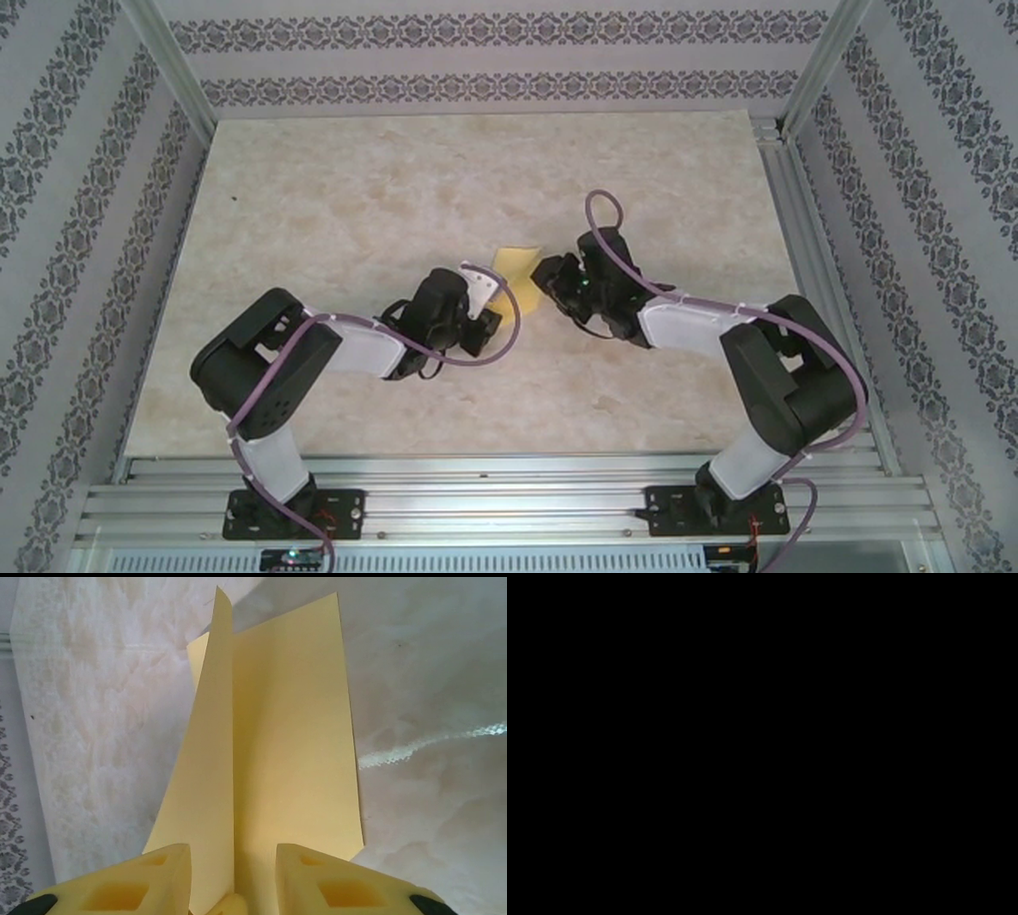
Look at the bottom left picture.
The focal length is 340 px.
- How far past the fingertips, in the pointing direction, is the paper at <292, 738>?
a. 6.7 centimeters
b. 3.4 centimeters
c. 1.7 centimeters
d. 0.9 centimeters
- a
- Which horizontal and vertical shift centers the end effector on the paper at <292, 738>?
a. left by 2.7 centimeters and up by 0.3 centimeters
b. right by 2.7 centimeters and up by 0.3 centimeters
- b
